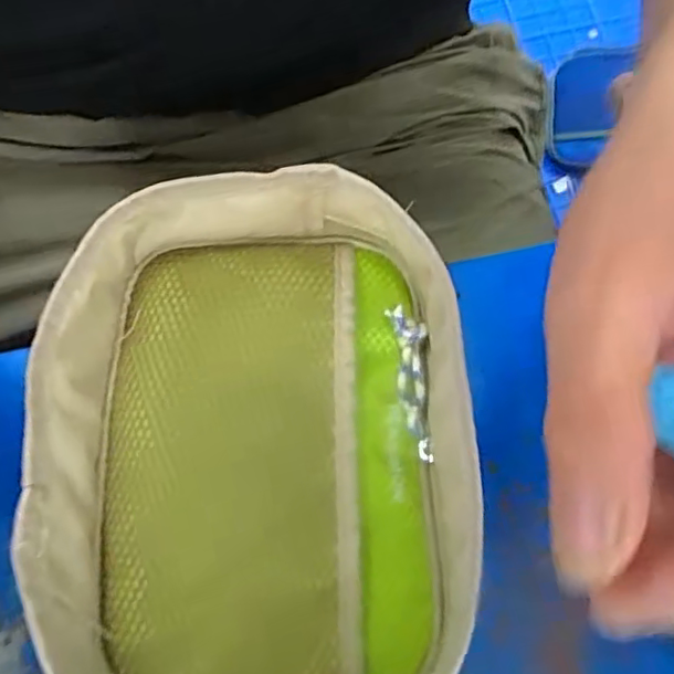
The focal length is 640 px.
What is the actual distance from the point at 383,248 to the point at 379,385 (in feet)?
0.198

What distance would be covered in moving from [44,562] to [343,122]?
0.261 m

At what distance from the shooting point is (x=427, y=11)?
37.7cm

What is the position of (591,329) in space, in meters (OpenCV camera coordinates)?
(0.055, -0.001, 0.141)

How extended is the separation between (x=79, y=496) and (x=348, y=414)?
107 millimetres

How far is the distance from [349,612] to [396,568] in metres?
0.025

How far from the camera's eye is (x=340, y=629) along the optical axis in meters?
0.228

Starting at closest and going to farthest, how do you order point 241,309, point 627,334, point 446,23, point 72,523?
point 627,334, point 72,523, point 241,309, point 446,23

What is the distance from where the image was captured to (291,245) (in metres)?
0.285

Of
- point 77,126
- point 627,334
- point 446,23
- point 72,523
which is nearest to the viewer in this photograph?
point 627,334

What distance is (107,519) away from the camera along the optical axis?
0.821 ft

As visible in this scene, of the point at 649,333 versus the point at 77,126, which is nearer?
the point at 649,333

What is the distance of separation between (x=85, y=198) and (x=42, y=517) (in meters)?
0.209

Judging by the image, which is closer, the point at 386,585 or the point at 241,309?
the point at 386,585

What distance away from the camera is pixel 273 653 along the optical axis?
0.230 meters

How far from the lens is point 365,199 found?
0.849 ft

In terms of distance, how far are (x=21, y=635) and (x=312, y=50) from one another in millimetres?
317

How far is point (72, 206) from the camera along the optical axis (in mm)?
369

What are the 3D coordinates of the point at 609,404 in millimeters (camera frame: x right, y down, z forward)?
(57, 14, 135)

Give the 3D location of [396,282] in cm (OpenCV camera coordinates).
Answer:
(2.6, -2.3, 28.1)

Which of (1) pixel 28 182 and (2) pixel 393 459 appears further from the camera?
(1) pixel 28 182

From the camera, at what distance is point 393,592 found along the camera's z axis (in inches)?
9.34

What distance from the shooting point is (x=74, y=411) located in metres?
0.245
